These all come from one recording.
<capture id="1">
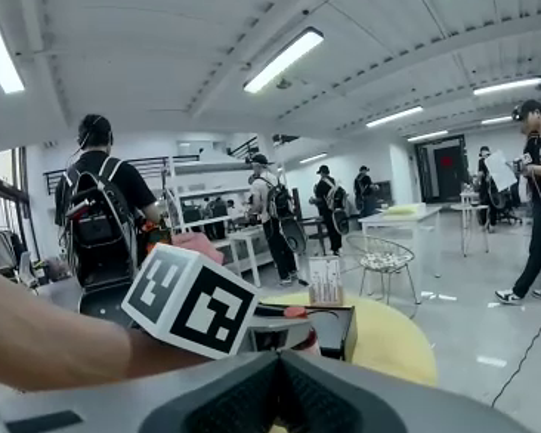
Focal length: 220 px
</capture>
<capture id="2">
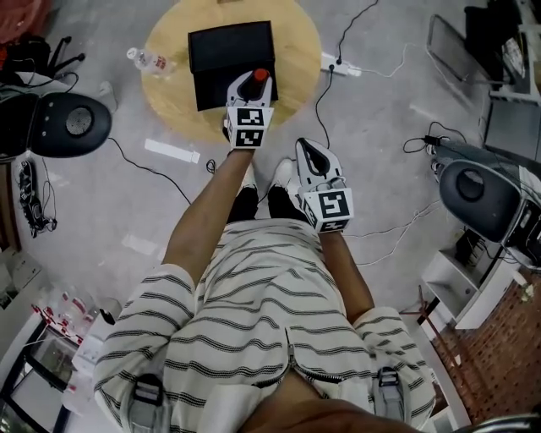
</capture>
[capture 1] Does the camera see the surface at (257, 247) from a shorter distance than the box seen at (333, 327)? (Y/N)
N
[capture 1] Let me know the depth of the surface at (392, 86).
Roughly 11 ft
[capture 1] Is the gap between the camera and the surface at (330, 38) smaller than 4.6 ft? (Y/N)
N
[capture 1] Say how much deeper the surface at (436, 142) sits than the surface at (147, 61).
Roughly 7 ft
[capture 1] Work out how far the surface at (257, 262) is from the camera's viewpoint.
Roughly 12 ft
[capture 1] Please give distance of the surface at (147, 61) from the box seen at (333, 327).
Roughly 10 ft
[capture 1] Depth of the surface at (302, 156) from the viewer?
Roughly 16 ft
